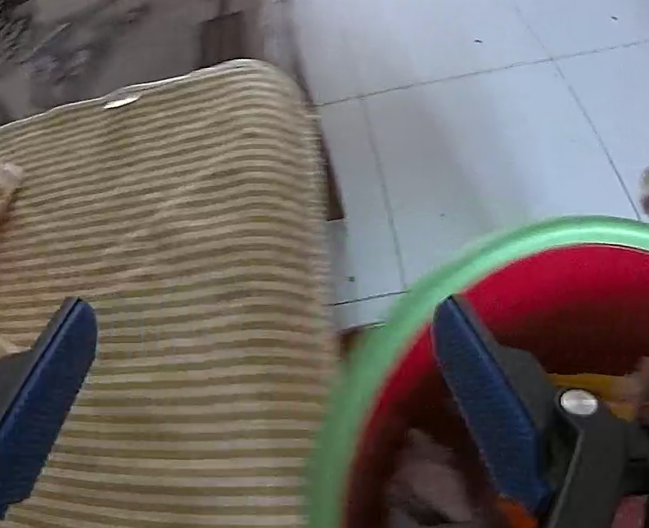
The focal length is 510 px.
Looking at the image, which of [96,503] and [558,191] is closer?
[96,503]

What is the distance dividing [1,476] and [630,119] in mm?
1452

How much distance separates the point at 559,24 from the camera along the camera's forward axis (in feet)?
4.429

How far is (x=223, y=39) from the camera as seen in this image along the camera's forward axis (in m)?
0.407

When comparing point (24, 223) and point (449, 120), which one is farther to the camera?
point (449, 120)

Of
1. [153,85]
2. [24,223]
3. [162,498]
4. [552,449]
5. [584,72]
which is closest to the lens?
[552,449]

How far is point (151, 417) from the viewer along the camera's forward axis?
0.858ft

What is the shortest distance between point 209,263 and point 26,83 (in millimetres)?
350

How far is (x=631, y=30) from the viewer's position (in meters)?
1.281

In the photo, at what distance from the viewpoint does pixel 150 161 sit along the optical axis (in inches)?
13.83

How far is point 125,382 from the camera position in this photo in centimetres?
27.4

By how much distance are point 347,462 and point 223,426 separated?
97 millimetres

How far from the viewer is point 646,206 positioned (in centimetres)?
49.8

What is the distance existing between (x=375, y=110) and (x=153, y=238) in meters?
1.108

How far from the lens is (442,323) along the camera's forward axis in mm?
118

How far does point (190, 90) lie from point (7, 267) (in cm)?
20.5

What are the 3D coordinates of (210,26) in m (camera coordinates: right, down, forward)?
(-0.104, -0.219, 0.422)

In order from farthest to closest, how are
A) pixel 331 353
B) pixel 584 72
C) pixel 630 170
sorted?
pixel 584 72, pixel 630 170, pixel 331 353

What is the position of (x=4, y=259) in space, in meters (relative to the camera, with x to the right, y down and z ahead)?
(-0.246, 0.006, 0.336)

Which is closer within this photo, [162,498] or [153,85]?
[162,498]

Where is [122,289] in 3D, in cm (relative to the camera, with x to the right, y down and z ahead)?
(-12.8, 1.9, 30.4)

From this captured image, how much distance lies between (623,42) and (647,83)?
0.185 meters

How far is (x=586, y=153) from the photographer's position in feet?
3.710
